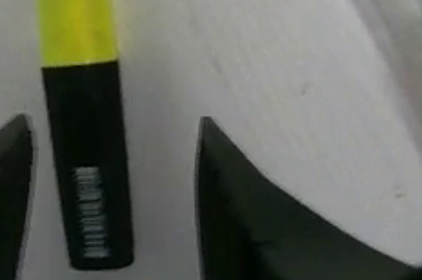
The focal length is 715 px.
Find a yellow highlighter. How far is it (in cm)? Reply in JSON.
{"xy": [84, 135], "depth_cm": 24.8}
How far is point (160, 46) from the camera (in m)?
0.253
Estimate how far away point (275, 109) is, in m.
0.246
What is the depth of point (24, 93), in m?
0.264
